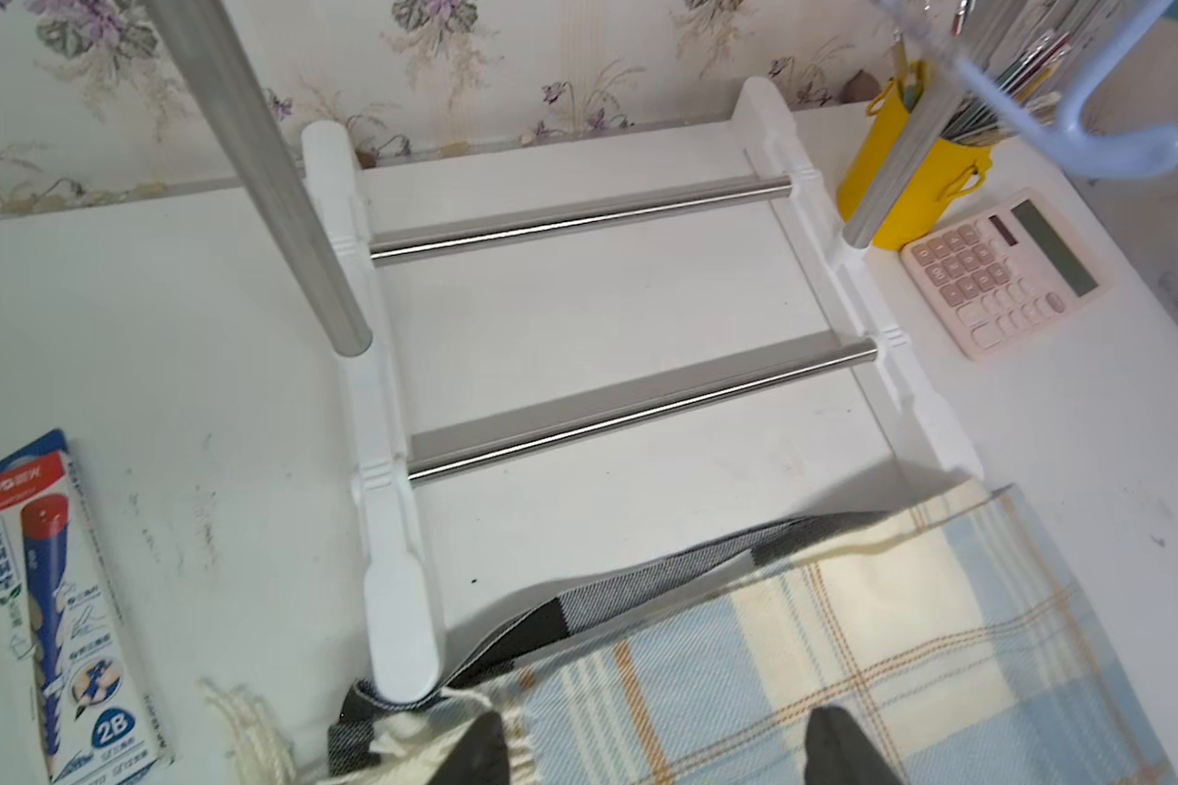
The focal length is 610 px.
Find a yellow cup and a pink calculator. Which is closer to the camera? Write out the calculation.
Yellow cup: at (953, 169), depth ≈ 47.8 cm
Pink calculator: at (1002, 271), depth ≈ 54.1 cm
Comparison: 47.8 < 54.1
Answer: yellow cup
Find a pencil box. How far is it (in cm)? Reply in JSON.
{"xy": [100, 740], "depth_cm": 30.3}
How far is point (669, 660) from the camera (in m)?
0.35
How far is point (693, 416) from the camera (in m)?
0.46
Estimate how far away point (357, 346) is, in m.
0.36
